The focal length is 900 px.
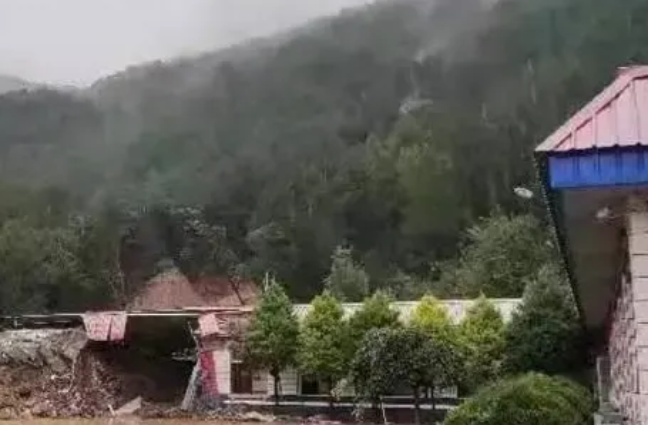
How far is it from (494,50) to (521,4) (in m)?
8.55

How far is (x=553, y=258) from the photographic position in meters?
31.9

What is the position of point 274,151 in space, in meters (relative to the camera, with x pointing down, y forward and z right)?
(-3.94, 58.42, -3.24)

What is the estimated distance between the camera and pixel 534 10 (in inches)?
2720

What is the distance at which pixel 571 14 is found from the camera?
208 feet

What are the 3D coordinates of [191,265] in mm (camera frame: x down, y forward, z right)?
(2876, 48489, -7138)

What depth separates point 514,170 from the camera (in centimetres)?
4703

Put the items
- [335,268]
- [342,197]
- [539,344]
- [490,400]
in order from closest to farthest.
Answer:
[490,400] → [539,344] → [335,268] → [342,197]

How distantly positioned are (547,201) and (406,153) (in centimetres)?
4440

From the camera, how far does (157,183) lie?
5824 centimetres

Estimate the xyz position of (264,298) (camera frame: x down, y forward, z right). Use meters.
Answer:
(2.42, 25.30, -1.68)

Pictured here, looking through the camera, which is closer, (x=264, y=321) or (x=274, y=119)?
(x=264, y=321)

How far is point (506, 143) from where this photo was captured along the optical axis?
48.8 m

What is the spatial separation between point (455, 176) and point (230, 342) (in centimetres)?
2439

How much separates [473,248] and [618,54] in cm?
1862

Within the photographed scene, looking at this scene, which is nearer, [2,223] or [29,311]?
[29,311]

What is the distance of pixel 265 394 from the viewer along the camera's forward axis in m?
25.9

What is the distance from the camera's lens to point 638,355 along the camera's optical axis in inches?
209

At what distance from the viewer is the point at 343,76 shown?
246ft

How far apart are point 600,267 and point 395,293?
31.0m

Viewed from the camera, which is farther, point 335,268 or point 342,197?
point 342,197

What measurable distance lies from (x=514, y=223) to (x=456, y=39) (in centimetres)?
4529

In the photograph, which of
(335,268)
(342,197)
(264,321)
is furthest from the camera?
(342,197)
